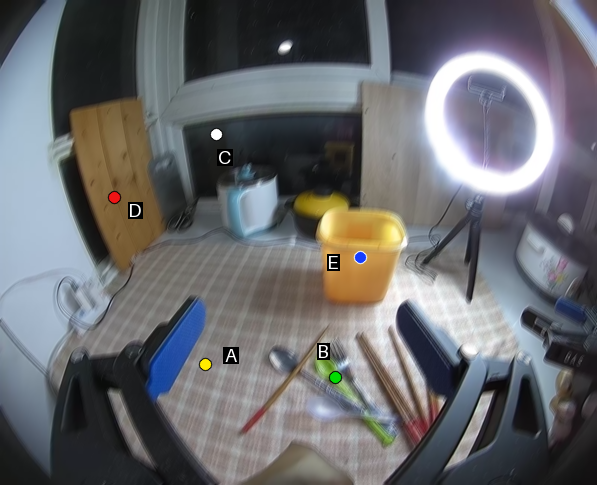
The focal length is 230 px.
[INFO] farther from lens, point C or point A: point C
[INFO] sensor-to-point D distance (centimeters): 45
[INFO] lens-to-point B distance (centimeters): 28
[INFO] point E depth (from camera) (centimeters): 34
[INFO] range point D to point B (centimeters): 63
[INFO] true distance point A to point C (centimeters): 69
